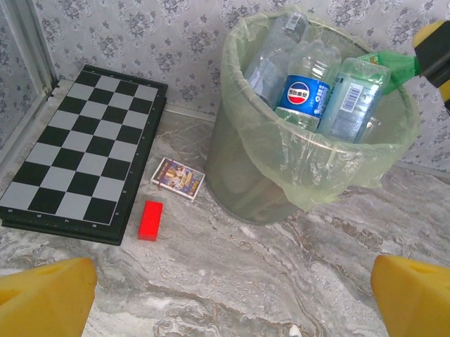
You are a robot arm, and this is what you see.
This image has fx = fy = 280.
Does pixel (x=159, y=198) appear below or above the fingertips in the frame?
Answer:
above
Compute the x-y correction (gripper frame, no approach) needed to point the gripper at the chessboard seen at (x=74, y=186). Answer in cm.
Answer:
left 25.3 centimeters, down 14.4 centimeters
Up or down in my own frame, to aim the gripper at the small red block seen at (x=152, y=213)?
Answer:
down
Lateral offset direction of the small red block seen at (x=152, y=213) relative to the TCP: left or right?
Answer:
left
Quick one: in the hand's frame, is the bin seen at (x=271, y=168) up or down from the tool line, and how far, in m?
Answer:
down 0.063 meters
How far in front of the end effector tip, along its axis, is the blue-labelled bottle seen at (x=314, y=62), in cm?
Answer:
29.3 centimeters
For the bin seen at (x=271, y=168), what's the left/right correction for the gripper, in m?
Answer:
right 0.044 meters
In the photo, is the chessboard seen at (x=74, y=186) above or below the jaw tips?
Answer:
above
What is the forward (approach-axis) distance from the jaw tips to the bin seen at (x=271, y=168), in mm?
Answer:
214 millimeters
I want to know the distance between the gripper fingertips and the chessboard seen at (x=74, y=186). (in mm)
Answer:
428 millimeters
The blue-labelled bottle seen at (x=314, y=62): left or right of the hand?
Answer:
right
